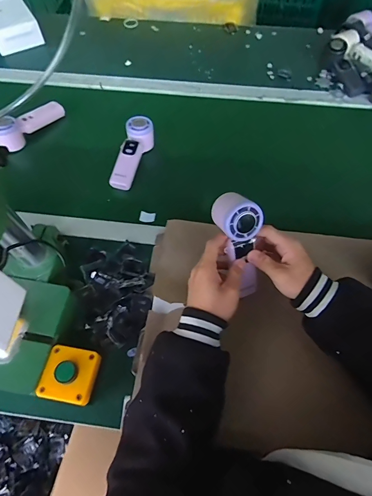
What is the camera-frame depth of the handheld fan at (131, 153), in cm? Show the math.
Opposite edges: (144, 116), (122, 190)
Real span across the line of sight ≈ 16.4 cm
Span in the image = √((144 - 122)² + (190 - 116)²) = 77 px
Focal length ≈ 310 px
Distance = focal length · real span / span in the image = 310 · 16.4 / 77 = 66.0 cm
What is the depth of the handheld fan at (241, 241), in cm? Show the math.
Opposite edges: (220, 195), (255, 291)
Real span across the line of sight ≈ 15.4 cm
Span in the image = √((255 - 220)² + (291 - 195)²) = 102 px
Distance = focal length · real span / span in the image = 310 · 15.4 / 102 = 46.8 cm
